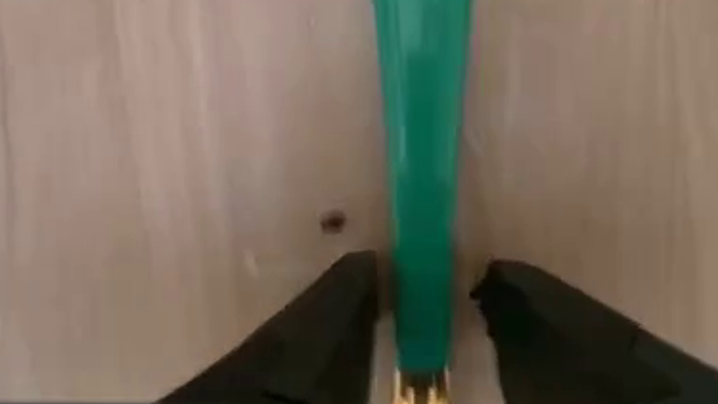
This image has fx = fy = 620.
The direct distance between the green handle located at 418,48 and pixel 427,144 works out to 1.3 cm.
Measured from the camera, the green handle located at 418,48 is 8.5 cm away.
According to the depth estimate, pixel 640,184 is 8.4 cm from the camera.
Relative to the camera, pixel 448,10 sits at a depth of 8.3 cm.
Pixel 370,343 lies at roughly 8.9 cm from the camera.
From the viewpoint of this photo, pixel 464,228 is 8.9 cm away.
